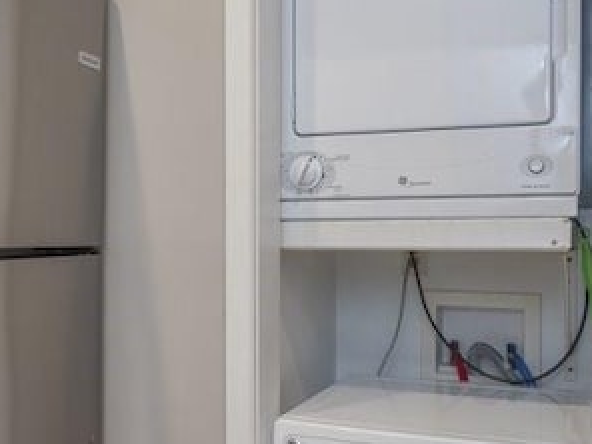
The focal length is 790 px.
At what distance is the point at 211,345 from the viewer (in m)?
1.64

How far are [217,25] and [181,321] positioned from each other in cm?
62

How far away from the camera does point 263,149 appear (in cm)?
163

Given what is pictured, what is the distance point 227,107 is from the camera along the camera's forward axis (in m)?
1.62

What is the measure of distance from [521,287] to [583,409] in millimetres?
345

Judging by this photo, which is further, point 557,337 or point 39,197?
point 557,337

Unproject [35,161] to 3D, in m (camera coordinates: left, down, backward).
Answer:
(0.49, -0.12, -1.45)

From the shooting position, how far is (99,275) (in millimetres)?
1672

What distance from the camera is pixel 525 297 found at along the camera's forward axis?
6.69 ft

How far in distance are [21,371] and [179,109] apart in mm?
636

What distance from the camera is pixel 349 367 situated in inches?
85.1

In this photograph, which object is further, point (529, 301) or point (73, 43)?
point (529, 301)

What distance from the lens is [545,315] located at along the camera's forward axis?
203 cm

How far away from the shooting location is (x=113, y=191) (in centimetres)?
171

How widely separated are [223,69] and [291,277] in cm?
49

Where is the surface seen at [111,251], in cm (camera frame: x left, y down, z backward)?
(41, 6, -171)

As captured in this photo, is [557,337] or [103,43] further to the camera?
[557,337]

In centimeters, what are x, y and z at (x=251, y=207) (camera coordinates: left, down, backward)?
(9, -3, -160)

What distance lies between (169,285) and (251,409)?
1.02ft

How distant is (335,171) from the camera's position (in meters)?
1.68

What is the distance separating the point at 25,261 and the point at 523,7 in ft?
3.45
